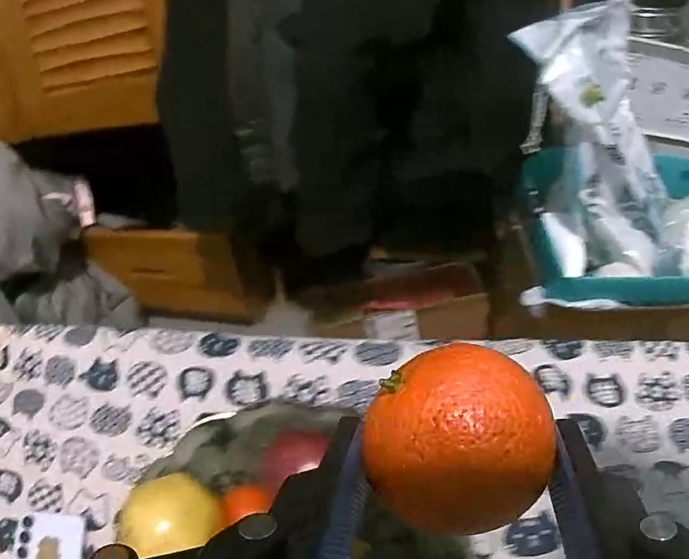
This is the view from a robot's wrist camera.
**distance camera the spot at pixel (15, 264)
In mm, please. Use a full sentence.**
The z-distance from the camera to the spot at pixel (15, 264) is 682 millimetres.

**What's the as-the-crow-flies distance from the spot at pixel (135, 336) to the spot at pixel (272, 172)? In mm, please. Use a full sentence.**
The spot at pixel (272, 172) lies at a distance from the spot at pixel (135, 336) of about 270 millimetres.

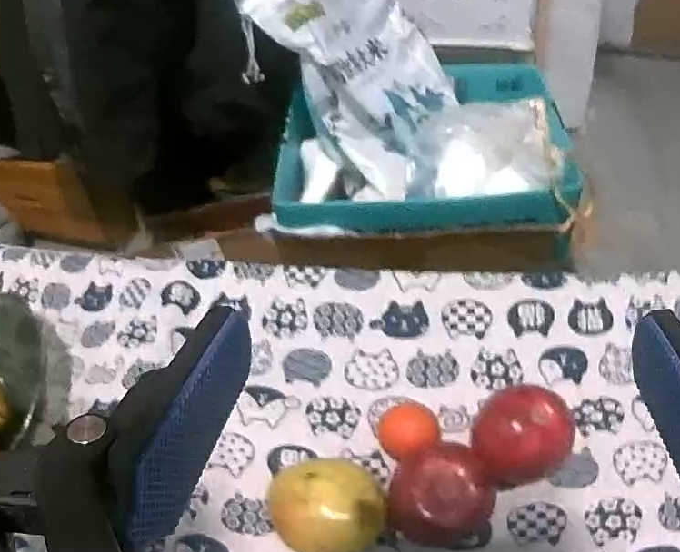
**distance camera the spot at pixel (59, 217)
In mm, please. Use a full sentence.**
The z-distance from the camera to the spot at pixel (59, 217) is 1050 millimetres.

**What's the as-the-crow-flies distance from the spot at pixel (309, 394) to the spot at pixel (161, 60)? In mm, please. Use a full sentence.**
The spot at pixel (161, 60) lies at a distance from the spot at pixel (309, 394) of about 499 millimetres.

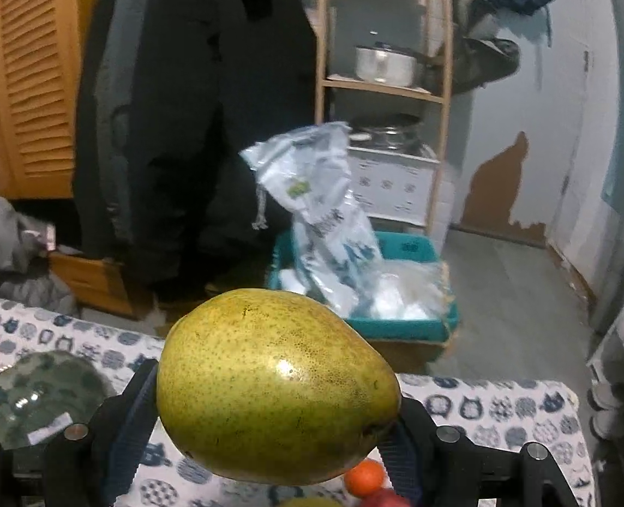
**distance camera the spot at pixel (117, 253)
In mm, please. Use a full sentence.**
The z-distance from the camera to the spot at pixel (117, 253) is 687 millimetres.

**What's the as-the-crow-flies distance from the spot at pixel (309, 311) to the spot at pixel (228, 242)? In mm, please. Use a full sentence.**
The spot at pixel (228, 242) lies at a distance from the spot at pixel (309, 311) of about 634 millimetres.

